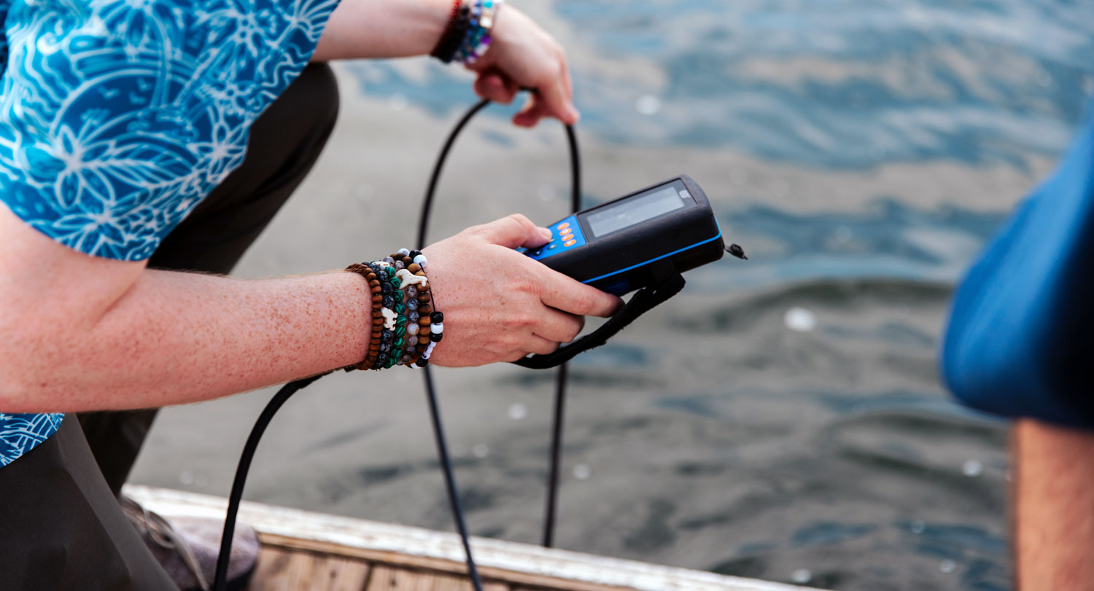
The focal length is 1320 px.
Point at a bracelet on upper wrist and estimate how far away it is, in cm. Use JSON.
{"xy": [400, 311], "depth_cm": 76.1}
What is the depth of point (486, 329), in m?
0.797
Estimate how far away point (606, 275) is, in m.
0.831
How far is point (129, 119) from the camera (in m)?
0.644
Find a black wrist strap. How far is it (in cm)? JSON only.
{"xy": [610, 326], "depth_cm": 82.0}
